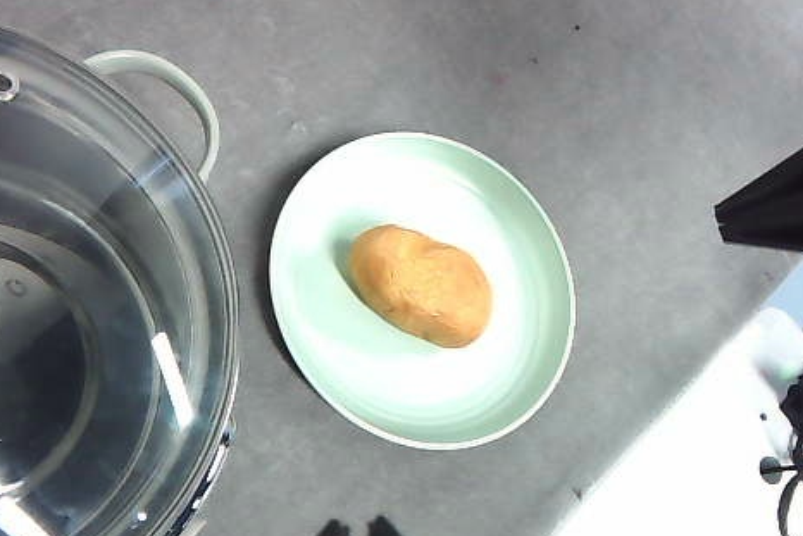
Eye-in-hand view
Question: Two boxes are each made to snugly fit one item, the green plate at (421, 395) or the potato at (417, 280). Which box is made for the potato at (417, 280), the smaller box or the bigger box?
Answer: The smaller box.

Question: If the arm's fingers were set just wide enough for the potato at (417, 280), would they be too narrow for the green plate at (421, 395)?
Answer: Yes.

